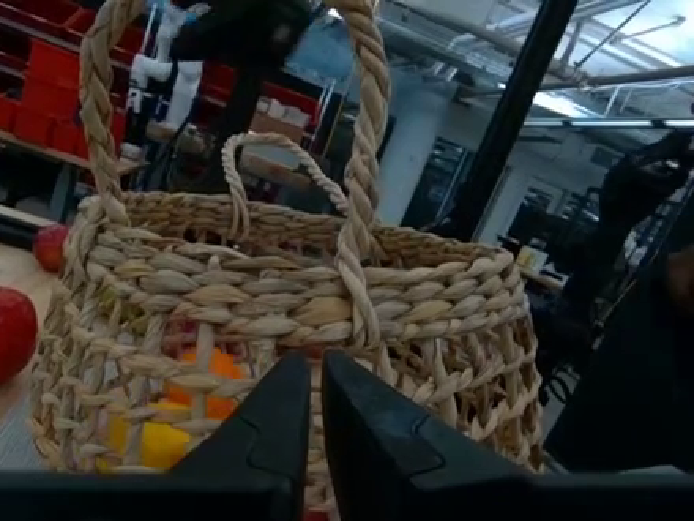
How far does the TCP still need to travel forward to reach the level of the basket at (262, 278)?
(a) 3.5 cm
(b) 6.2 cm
b

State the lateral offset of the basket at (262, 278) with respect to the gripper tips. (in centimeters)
1.5 cm to the left.

